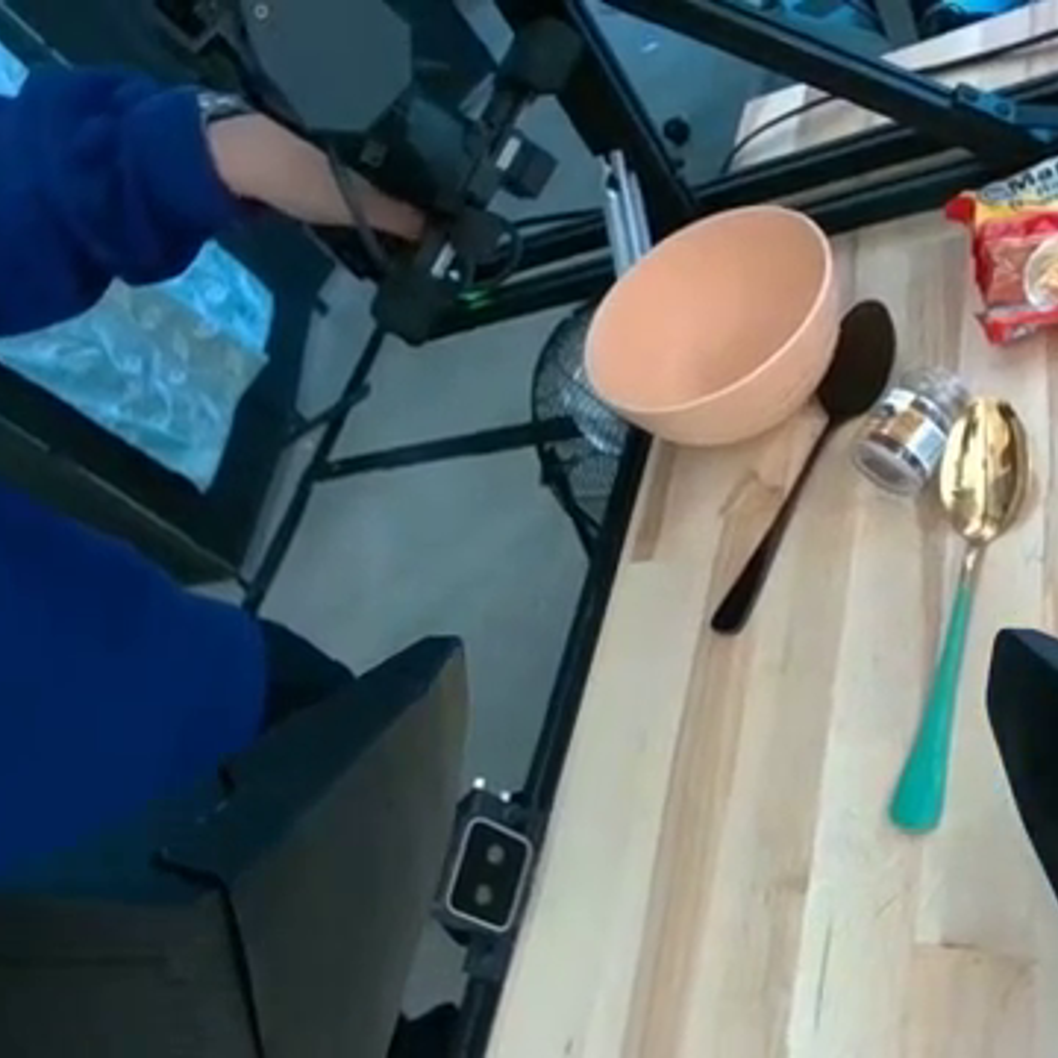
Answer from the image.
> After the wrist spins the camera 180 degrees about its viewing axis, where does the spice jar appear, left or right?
Left
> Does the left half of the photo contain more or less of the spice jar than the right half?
Less
